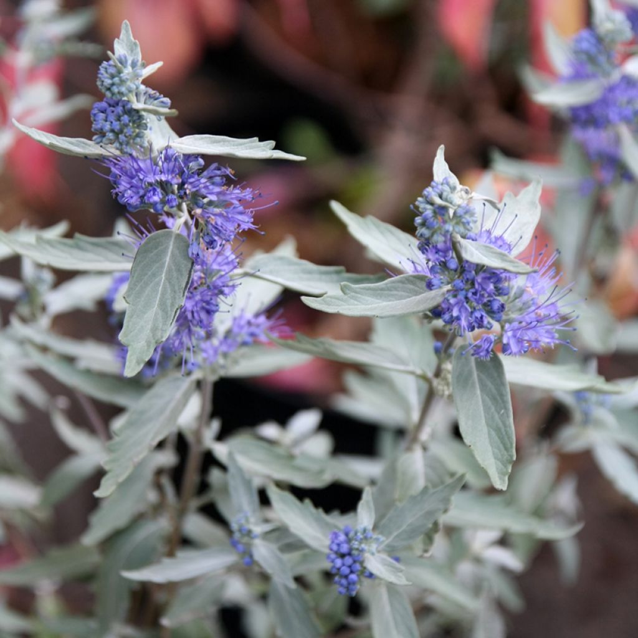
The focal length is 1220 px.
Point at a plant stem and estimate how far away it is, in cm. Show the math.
Pixel: (430, 395)
Endpoints: (409, 447), (452, 333)
Size in pixels = sqrt((452 - 409)^2 + (447 - 333)^2) = 122 px
Physical size: about 3.3 cm
Distance = focal length * physical size / size in pixels = 1220 * 3.3 / 122 = 33.0 cm
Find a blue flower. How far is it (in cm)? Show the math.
Pixel: (351, 557)
Endpoints: (343, 594), (356, 528)
Size in pixels = sqrt((356 - 343)^2 + (594 - 528)^2) = 67 px
Physical size: about 1.7 cm
Distance = focal length * physical size / size in pixels = 1220 * 1.7 / 67 = 31.0 cm
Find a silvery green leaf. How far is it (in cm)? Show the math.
Pixel: (350, 352)
Endpoints: (272, 339), (423, 372)
Size in pixels = sqrt((423 - 272)^2 + (372 - 339)^2) = 155 px
Physical size: about 3.9 cm
Distance = focal length * physical size / size in pixels = 1220 * 3.9 / 155 = 30.7 cm
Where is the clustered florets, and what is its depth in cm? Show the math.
Pixel: (489, 290)
Endpoints: (415, 223), (553, 345)
Size in pixels = sqrt((553 - 415)^2 + (345 - 223)^2) = 184 px
Physical size: about 4.3 cm
Distance = focal length * physical size / size in pixels = 1220 * 4.3 / 184 = 28.5 cm
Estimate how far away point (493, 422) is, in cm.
28.4
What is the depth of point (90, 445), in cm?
39.4
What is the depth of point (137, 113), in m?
0.275
